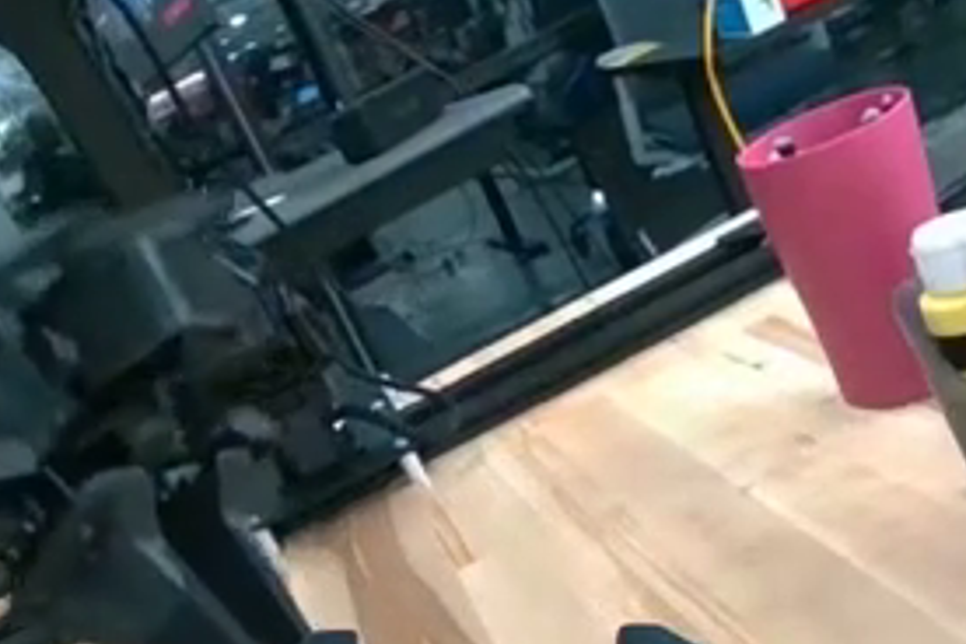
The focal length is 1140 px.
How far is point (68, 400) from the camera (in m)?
0.36
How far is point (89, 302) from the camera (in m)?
0.37
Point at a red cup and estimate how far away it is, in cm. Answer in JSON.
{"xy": [838, 176], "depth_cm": 48.1}
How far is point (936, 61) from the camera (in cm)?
365.9
